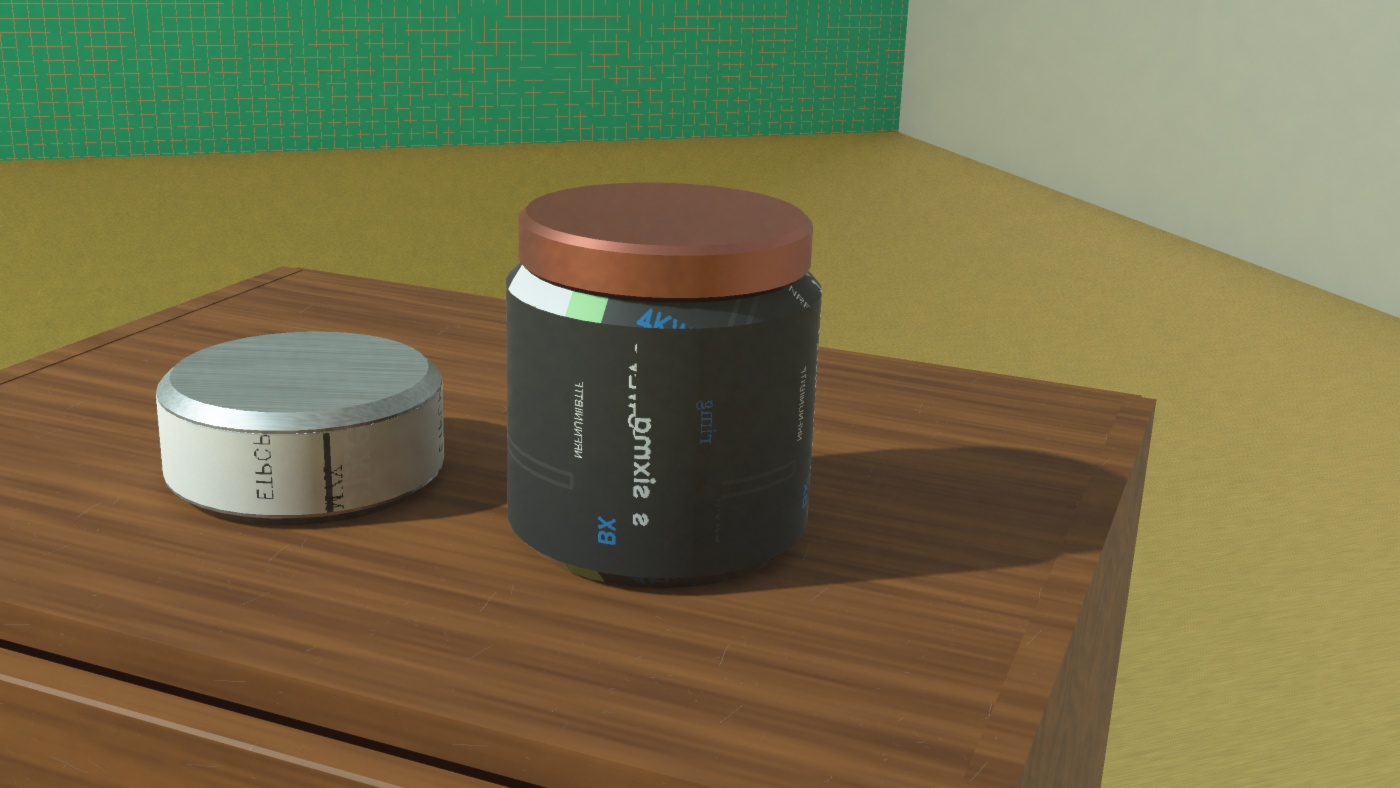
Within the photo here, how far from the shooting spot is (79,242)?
2.581m

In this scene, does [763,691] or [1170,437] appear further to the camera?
[1170,437]

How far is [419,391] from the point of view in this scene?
457mm

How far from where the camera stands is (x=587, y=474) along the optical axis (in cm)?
40.1

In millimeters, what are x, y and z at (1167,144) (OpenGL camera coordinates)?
(896, 478, -2920)

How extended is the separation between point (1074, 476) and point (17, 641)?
32.0 cm

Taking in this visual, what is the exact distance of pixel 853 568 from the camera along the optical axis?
430 millimetres

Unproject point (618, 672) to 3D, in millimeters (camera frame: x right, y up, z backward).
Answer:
(-20, -68, -371)

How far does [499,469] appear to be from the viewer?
1.603ft

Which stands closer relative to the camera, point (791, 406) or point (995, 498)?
point (791, 406)

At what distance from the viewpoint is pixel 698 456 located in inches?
15.59

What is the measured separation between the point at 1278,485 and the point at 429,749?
5.141ft

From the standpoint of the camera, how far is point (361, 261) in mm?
2528

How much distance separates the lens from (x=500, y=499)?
0.466 metres

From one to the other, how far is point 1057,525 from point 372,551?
0.668 ft

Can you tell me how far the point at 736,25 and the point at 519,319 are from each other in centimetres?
337.6

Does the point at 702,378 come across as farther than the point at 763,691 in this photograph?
Yes

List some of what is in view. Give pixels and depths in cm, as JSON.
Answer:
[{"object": "can", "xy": [301, 427], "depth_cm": 43.1}]
